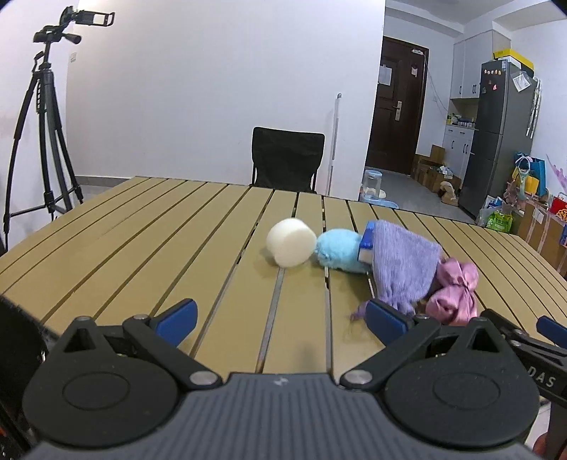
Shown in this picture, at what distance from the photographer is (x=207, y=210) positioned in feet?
1.633

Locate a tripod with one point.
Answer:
[39,134]

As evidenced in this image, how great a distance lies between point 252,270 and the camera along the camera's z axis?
0.336m

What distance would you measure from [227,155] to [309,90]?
2.411 feet

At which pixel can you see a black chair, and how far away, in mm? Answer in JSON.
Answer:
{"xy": [287, 157], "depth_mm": 1290}

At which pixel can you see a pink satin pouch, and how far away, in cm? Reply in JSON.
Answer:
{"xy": [455, 290], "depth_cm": 24.3}

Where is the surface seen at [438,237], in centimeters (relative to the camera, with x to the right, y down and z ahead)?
(32.9, 0.0, 49.3)

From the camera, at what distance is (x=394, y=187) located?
119.24 inches

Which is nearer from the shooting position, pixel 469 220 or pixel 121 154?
pixel 121 154

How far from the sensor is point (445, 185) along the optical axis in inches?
107.86

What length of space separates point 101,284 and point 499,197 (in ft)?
9.855

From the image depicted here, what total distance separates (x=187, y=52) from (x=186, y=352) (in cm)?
201.8

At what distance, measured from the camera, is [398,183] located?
3301 millimetres

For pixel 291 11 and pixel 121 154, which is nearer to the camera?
pixel 291 11

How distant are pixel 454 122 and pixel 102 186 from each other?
15.241ft

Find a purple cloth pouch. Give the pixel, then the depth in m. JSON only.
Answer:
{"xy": [400, 264], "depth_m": 0.263}

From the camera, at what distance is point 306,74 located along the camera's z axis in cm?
149.9

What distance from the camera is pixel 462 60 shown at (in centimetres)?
256.3

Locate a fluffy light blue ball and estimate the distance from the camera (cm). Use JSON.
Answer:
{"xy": [337, 250], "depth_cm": 33.9}

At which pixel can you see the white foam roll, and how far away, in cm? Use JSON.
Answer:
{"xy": [291, 241], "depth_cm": 32.9}

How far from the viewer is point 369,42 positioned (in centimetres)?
133.4

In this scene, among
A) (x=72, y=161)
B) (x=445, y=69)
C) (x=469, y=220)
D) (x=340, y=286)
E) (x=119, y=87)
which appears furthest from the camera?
(x=445, y=69)

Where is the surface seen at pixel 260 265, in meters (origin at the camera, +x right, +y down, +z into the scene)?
(-0.029, 0.037, 0.347)
